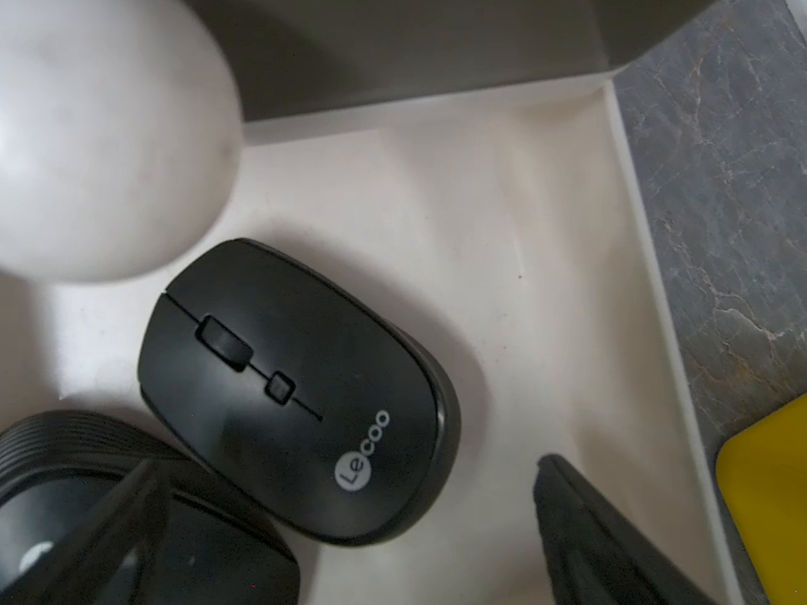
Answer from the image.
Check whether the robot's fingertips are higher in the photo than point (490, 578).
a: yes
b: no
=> a
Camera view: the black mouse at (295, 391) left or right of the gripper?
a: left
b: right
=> a
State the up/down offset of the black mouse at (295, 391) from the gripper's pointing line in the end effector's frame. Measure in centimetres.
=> Up: 0.6 centimeters.
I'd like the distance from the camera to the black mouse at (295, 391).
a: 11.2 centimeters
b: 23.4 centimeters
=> a
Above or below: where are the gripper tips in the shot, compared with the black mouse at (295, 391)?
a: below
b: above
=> a
